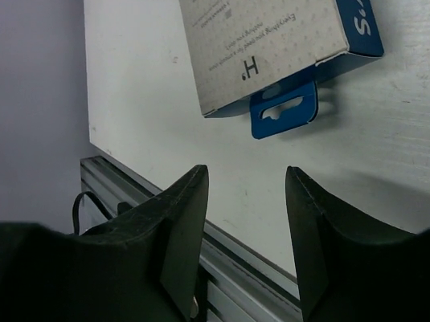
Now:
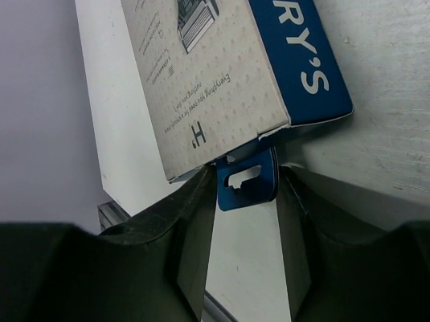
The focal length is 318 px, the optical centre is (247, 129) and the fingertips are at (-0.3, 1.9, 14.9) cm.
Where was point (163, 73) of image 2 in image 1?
[218, 17]
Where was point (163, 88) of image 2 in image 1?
[215, 30]
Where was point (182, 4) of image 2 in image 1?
out of view
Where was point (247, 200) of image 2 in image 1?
[285, 126]
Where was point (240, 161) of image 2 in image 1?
[280, 95]
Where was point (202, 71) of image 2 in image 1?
[265, 12]
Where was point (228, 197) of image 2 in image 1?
[263, 127]
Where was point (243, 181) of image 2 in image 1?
[283, 111]
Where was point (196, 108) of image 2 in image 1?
[253, 44]
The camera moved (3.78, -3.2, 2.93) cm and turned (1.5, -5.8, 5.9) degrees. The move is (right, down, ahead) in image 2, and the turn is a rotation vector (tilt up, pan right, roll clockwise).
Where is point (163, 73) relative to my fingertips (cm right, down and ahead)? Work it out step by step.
In image 1: (218, 17)
Lens distortion: small
With the camera's turn undone = (218, 17) rotated by (-1.5, 5.8, -5.9) degrees = (240, 29)
Parallax in x = 240 − 163 = 77 px
Pixels from centre = 240 − 247 = -7 px
Depth = (focal length × move right − pixels from centre × move ahead) / parallax = (318 × 3.78 − (-7) × 2.93) / 77 = (1202.04 − (-20.51)) / 77 = 1222.55 / 77 = 15.9 cm
Right of the camera = (x − centre x) × depth / focal length = (163 − 247) × 15.9 / 318 = -4.2 cm
Down from the camera = (y − centre y) × depth / focal length = (73 − 129) × 15.9 / 318 = -2.8 cm
Offset = (right, down, depth) − fingertips = (-4.2, -2.8, 15.9) − (-0.3, 1.9, 14.9) = (-3.9, -4.7, 1.0) cm
Is that point where the fingertips would close? no
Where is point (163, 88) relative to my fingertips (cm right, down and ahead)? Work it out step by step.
In image 1: (215, 30)
Lens distortion: small
With the camera's turn undone = (215, 30) rotated by (-1.5, 5.8, -5.9) degrees = (238, 42)
Parallax in x = 238 − 163 = 75 px
Pixels from centre = 238 − 247 = -9 px
Depth = (focal length × move right − pixels from centre × move ahead) / parallax = (318 × 3.78 − (-9) × 2.93) / 75 = (1202.04 − (-26.37)) / 75 = 1228.41 / 75 = 16.4 cm
Right of the camera = (x − centre x) × depth / focal length = (163 − 247) × 16.4 / 318 = -4.3 cm
Down from the camera = (y − centre y) × depth / focal length = (88 − 129) × 16.4 / 318 = -2.1 cm
Offset = (right, down, depth) − fingertips = (-4.3, -2.1, 16.4) − (-0.3, 1.9, 14.9) = (-4.0, -4.0, 1.5) cm
Is that point where the fingertips would close? no
